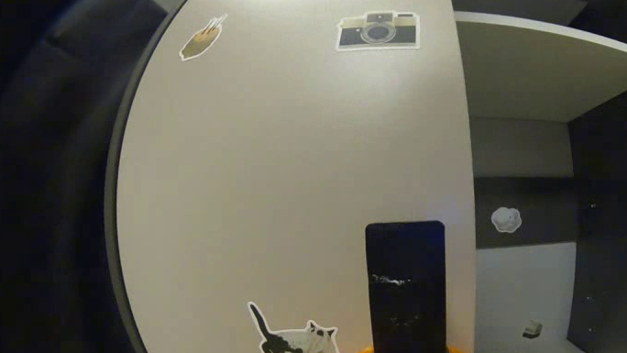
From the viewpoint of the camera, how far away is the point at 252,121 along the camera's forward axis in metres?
0.171

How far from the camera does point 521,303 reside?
34.1 centimetres

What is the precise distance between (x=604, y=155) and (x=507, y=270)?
10.19 inches

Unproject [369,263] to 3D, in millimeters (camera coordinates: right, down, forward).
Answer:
(21, 38, 105)

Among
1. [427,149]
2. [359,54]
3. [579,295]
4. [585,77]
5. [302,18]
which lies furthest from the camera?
[579,295]

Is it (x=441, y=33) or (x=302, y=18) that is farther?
(x=302, y=18)

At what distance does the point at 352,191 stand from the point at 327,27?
0.402ft

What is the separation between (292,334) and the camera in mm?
144

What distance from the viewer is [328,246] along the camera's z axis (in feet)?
0.471

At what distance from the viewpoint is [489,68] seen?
0.815 feet

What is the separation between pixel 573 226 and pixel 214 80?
52.6 centimetres

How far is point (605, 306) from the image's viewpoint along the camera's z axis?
210mm

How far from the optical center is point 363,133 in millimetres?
147

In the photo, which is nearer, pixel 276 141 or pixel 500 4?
pixel 276 141

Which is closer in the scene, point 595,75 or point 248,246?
point 248,246

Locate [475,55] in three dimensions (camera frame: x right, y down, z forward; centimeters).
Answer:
(14.1, -14.1, 23.1)

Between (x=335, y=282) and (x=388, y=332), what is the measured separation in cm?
4.5

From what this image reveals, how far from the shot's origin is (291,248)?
0.150m

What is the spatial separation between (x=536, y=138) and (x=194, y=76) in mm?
475

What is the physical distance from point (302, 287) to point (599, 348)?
1.491ft

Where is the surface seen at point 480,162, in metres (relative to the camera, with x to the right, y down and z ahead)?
(0.252, -0.031, 0.397)

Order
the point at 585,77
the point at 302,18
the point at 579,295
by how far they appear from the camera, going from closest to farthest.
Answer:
the point at 302,18 < the point at 585,77 < the point at 579,295

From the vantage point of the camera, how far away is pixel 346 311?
13.6 centimetres
